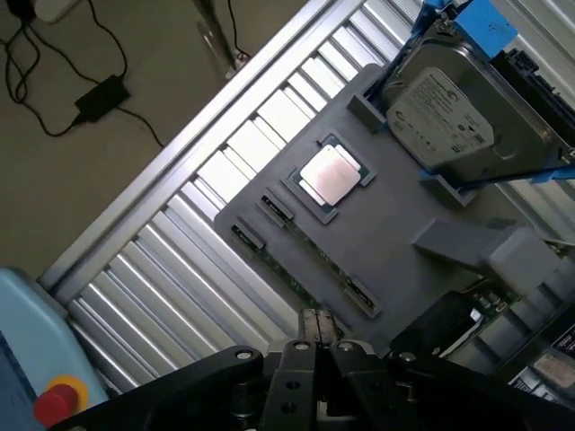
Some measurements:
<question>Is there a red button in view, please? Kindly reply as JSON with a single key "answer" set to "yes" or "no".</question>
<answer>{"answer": "yes"}</answer>
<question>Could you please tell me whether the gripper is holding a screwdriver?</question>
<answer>No, the gripper isn't holding a screwdriver.</answer>
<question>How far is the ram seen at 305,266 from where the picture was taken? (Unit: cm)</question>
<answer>~32.3 centimeters.</answer>
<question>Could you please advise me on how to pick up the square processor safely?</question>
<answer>Please hold it gently by its edges and avoid touching the contacts underneath.</answer>
